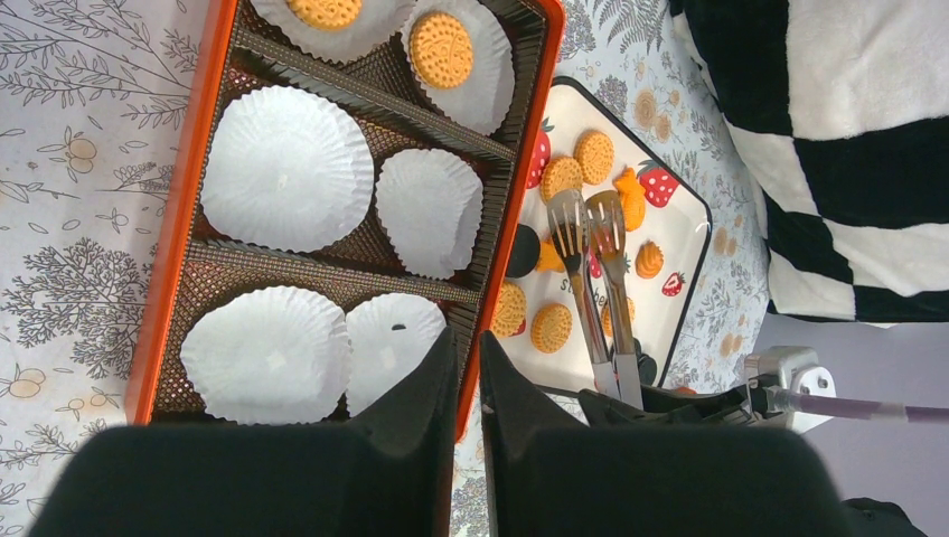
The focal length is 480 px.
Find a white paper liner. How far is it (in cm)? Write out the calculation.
Position in the image: (265, 349)
Edge pixels: (180, 355), (349, 355)
Size in pixels = 349 - 180 = 169 px
Physical size: about 9.6 cm
Distance = focal length * physical size / size in pixels = 480 * 9.6 / 169 = 27.3 cm
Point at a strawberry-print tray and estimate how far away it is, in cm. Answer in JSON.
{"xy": [677, 224], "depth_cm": 58.0}
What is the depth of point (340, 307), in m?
0.32
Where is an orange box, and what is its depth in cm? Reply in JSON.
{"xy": [182, 232], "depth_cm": 21.5}
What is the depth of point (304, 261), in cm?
27.0
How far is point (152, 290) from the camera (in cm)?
24.2
